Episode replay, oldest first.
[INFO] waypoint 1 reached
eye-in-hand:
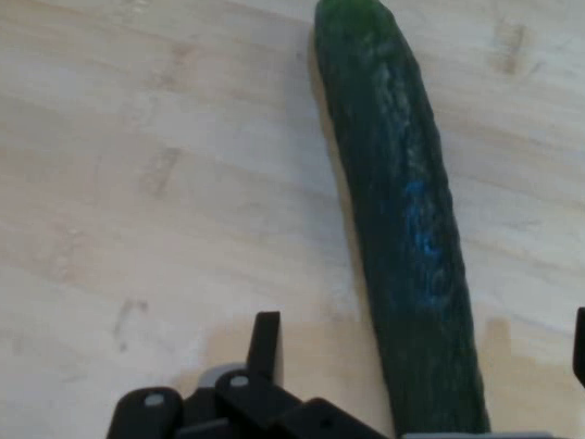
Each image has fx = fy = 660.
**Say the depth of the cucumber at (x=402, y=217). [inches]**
10.0

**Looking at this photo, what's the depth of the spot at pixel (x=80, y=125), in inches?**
12.8

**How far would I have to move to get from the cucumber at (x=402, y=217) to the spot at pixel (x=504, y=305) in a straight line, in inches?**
2.6

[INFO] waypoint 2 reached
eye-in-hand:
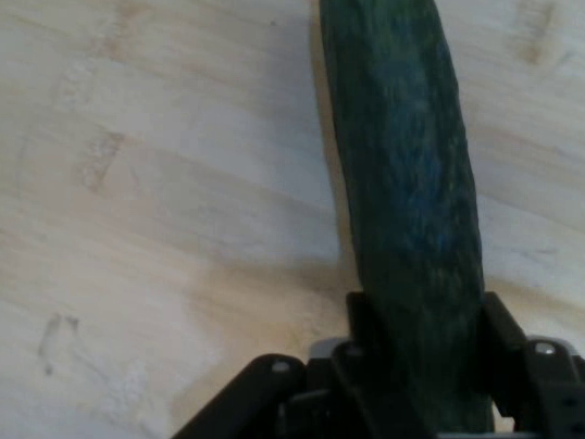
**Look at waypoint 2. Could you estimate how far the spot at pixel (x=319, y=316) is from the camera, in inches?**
9.5

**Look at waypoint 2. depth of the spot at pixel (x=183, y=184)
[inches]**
10.0

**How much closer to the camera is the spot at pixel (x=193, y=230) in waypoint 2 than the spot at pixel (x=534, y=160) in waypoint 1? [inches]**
1.6

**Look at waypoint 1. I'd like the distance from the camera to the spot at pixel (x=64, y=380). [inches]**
11.7

